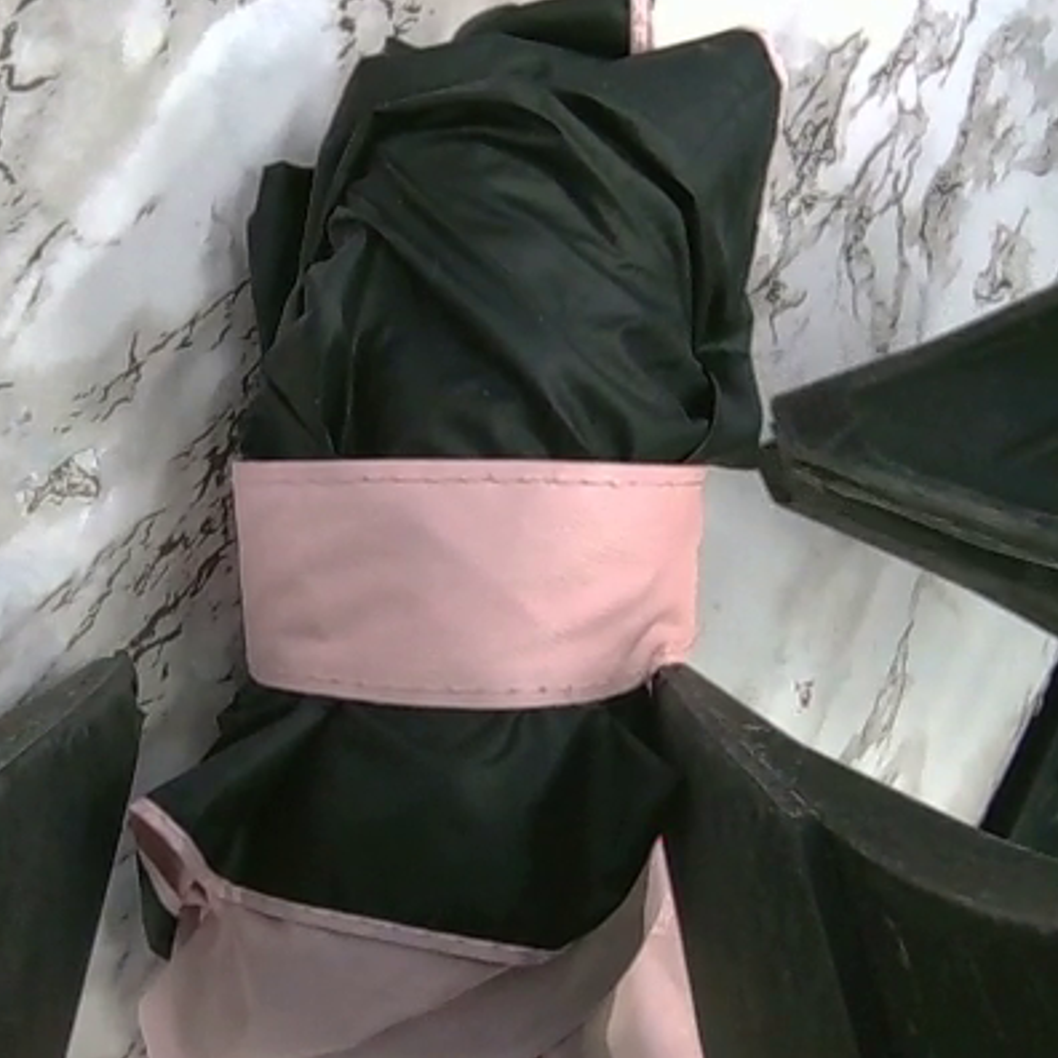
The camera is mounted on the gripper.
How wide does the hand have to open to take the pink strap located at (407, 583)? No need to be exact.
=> 3 centimetres.
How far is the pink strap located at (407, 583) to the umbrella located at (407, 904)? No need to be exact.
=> 4 centimetres.
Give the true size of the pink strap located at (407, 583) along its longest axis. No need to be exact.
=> 6 centimetres.
